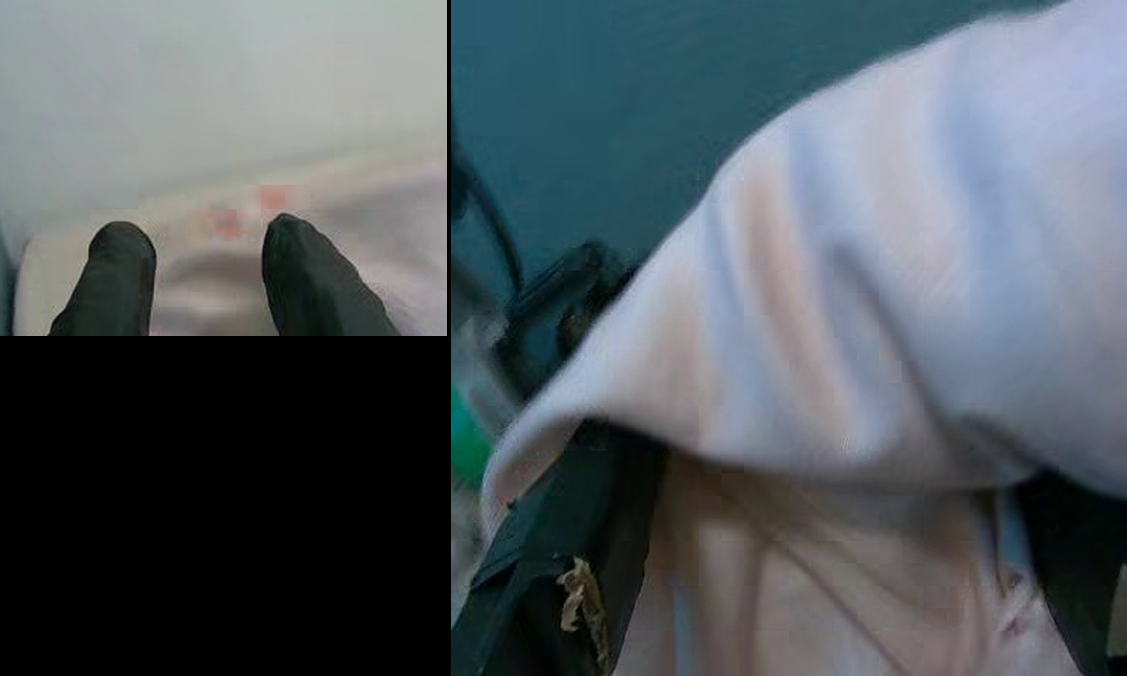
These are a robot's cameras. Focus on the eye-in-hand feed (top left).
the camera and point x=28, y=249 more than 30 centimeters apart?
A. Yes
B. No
A

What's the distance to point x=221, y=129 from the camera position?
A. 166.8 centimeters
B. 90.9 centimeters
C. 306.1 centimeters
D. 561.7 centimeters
B

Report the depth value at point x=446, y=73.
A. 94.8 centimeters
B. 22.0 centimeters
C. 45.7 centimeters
A

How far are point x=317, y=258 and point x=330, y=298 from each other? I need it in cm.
1.0 centimeters

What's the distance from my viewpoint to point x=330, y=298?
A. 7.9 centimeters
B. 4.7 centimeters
A

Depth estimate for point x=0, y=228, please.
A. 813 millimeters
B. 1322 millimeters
A

